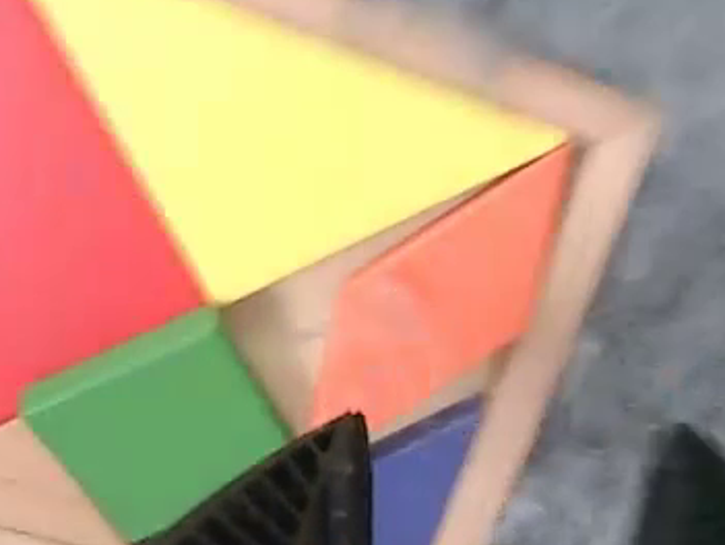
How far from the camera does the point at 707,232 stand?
0.573 feet

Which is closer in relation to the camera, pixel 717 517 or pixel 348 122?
pixel 717 517

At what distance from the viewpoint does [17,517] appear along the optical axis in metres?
0.182

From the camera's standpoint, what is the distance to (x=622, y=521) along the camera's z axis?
0.188 metres

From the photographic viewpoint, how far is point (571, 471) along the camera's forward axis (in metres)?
0.185

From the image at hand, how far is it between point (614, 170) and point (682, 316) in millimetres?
33

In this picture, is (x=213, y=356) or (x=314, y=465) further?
(x=213, y=356)

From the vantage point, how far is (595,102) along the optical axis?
0.549 ft

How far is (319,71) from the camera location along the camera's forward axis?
16.2cm

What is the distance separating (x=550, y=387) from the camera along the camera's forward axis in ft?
0.592

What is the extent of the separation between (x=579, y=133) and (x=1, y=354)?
0.111 meters

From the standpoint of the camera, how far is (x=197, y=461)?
0.171 meters

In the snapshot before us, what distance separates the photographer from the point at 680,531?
10.2cm

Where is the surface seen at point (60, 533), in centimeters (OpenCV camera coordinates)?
(-5.7, 5.0, 18.3)

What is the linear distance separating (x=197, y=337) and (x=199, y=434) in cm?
1.8

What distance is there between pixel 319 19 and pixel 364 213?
34mm

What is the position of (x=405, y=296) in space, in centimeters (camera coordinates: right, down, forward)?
(0.8, 0.4, 17.1)

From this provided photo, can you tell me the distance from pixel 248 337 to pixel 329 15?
0.059 m

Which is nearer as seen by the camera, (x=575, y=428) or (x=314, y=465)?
(x=314, y=465)

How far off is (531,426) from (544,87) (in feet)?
0.216

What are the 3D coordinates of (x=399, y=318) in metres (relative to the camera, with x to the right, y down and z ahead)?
(0.007, 0.009, 0.172)
